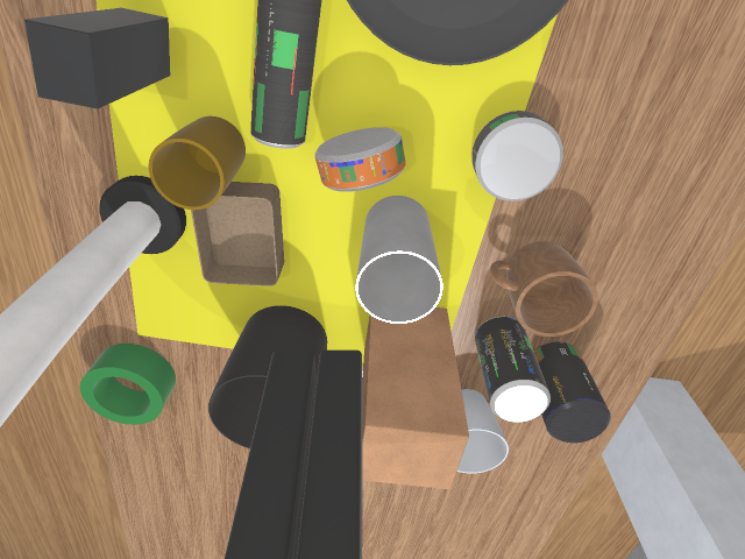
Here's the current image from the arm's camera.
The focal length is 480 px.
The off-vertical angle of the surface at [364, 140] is 0 deg.
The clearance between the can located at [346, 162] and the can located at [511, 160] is 7.1 centimeters.
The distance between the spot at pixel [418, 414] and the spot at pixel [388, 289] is 13.0 centimeters.
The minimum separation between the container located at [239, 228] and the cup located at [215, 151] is 0.5 centimeters.
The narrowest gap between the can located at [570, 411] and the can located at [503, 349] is 2.0 centimeters.
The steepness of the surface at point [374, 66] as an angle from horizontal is 0 deg.
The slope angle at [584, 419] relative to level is 0 deg.
